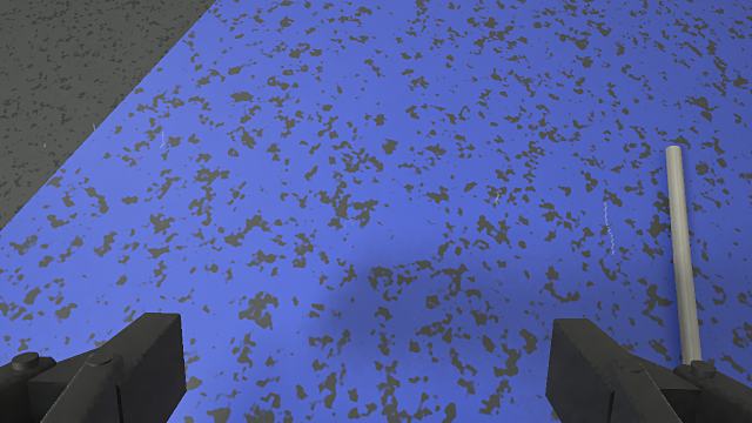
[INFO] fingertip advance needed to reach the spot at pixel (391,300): 5.7cm.
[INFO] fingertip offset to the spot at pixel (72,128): Left: 13.0cm; up: 5.4cm; forward: 9.9cm.
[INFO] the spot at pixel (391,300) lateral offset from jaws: Right: 0.9cm.
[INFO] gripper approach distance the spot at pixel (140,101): 10.8cm.
